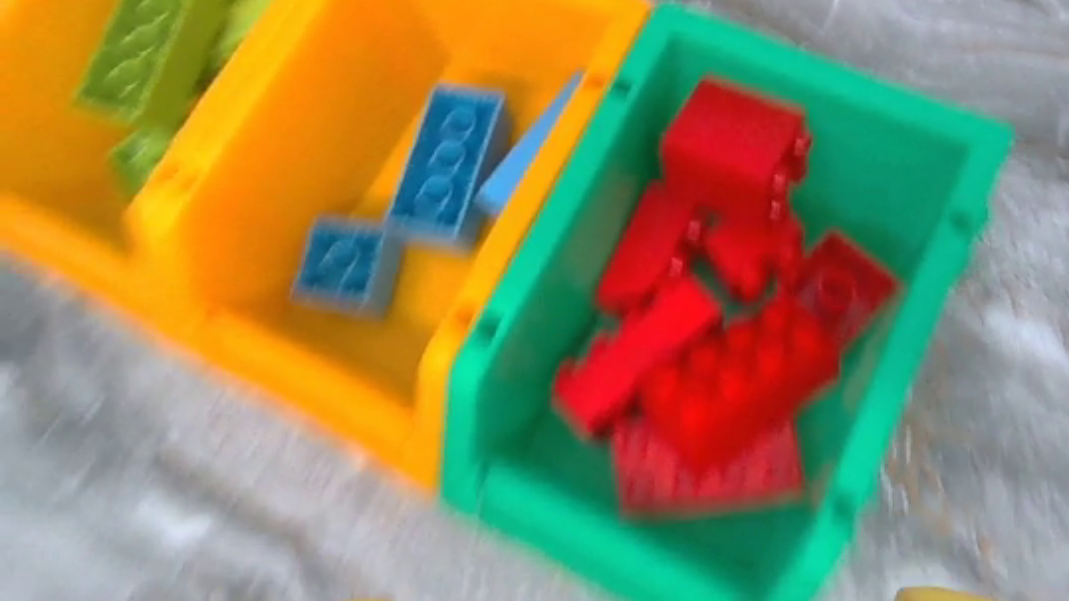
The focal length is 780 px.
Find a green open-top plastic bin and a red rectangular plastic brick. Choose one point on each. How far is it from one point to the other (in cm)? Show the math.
Green open-top plastic bin: pixel (905, 167), depth ≈ 24.8 cm
Red rectangular plastic brick: pixel (597, 387), depth ≈ 26.6 cm
Gap across the image ≈ 12.3 cm
Depth gap = 26.6 - 24.8 = 1.8 cm
Total distance = √(gap across the image² + depth gap²) = √(12.3² + 1.8²) = 12.4 cm
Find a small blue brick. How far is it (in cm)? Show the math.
Location: (465, 129)
Edge pixels: (428, 242), (475, 90)
Apparent size = √((475 - 428)² + (242 - 90)²) = 159 px
Physical size ≈ 6.7 cm
Depth = focal length × physical size / apparent size = 780 × 6.7 / 159 = 32.9 cm
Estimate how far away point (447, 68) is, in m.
0.346
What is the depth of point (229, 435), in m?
0.319
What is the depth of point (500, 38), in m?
0.310
